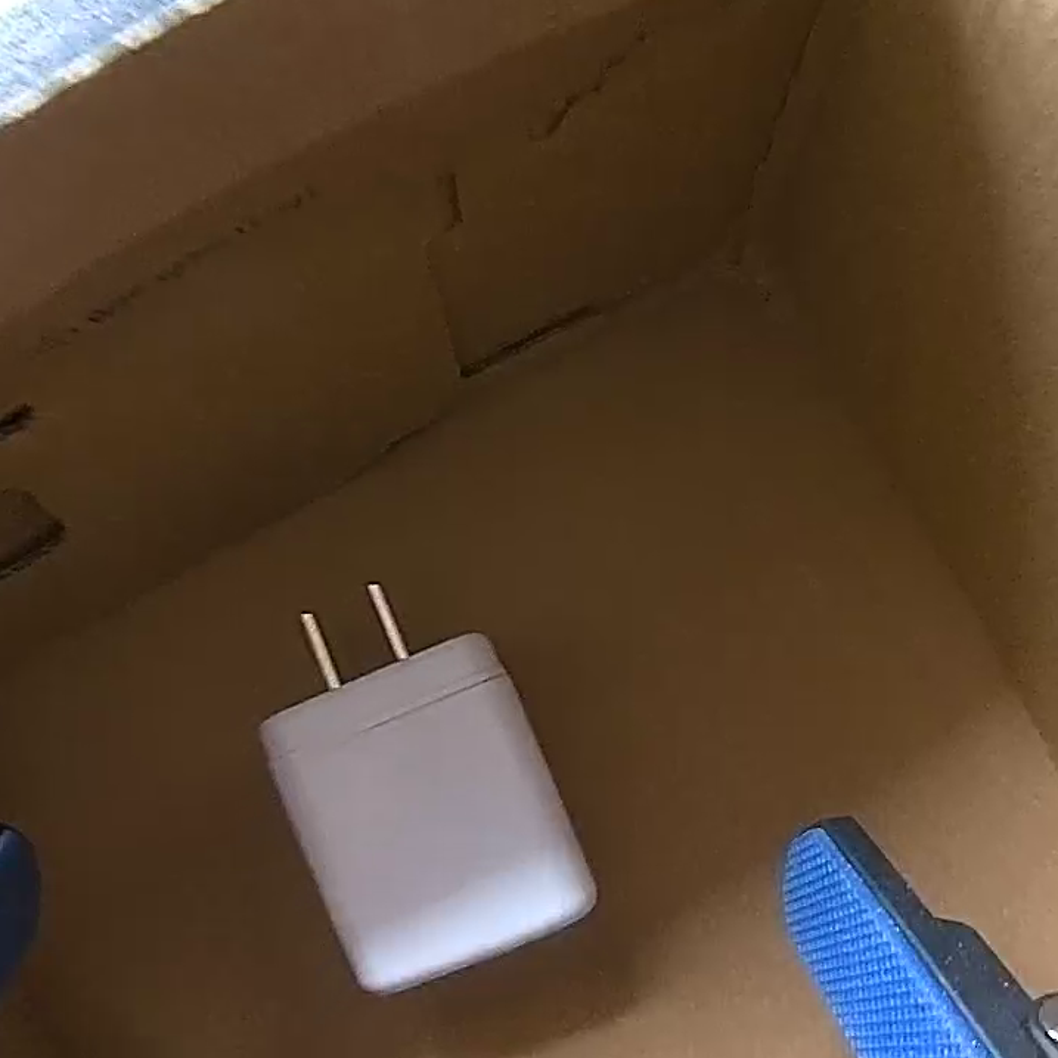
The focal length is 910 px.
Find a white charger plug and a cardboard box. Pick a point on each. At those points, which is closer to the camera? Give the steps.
White charger plug: pixel (415, 784), depth ≈ 14.1 cm
Cardboard box: pixel (734, 264), depth ≈ 17.1 cm
Depths: 14.1 < 17.1
Answer: white charger plug
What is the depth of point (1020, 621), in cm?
14.5
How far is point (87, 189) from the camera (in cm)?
8.2
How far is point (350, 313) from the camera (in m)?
0.128
